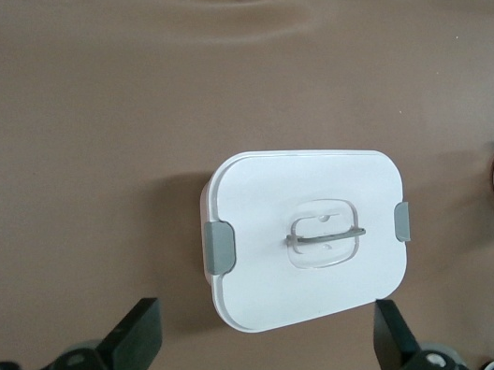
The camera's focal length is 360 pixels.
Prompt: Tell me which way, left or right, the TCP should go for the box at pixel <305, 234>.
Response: Right.

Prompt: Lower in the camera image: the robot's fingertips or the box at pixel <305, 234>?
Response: The robot's fingertips.

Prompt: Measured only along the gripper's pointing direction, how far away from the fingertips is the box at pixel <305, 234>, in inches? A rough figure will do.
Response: Approximately 13 in.

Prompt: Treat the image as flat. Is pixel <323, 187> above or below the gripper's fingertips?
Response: Above.

